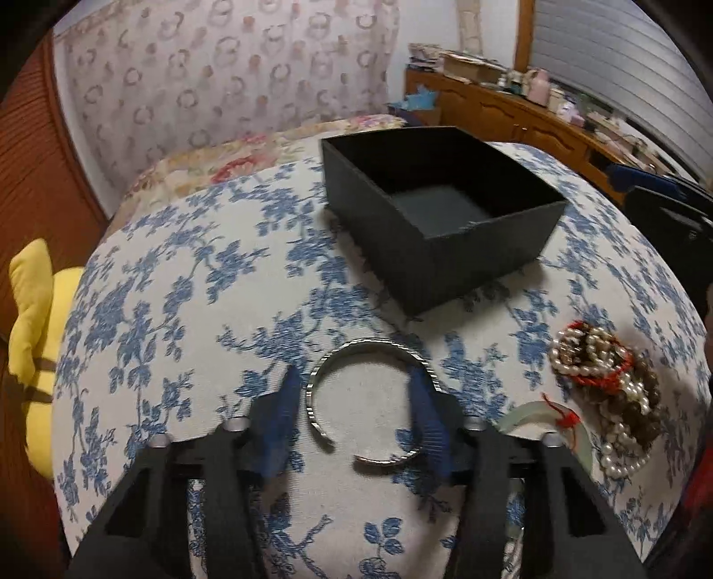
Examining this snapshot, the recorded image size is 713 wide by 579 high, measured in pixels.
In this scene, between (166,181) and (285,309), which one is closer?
(285,309)

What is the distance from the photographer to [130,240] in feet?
0.677

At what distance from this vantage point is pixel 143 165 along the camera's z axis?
1.307m

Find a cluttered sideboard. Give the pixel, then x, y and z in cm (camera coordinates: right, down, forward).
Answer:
(534, 116), at (89.8, -94.1, 91.6)

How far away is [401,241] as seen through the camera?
11.9 cm

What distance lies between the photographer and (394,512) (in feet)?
0.296

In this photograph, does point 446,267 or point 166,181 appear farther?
point 166,181

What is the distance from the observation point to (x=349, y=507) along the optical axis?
0.092m

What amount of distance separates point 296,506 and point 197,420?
6.4cm

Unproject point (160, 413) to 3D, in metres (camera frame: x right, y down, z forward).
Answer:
(-0.107, 0.060, 0.113)

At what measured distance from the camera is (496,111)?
3.638ft

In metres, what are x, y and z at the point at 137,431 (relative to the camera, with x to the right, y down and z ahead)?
(-0.123, 0.072, 0.104)

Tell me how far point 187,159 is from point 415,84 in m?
1.688

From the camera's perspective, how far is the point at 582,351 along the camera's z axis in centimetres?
11.7

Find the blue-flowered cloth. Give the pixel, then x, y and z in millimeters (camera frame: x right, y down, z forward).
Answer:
[178, 311], at (-117, 6, 153)

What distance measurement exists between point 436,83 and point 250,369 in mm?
2083

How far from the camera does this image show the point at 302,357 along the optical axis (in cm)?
13.5

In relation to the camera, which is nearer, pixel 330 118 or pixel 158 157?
pixel 158 157

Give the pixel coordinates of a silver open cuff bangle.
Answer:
(319, 403)

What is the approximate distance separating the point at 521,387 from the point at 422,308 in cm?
7.1

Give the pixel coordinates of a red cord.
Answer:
(568,420)
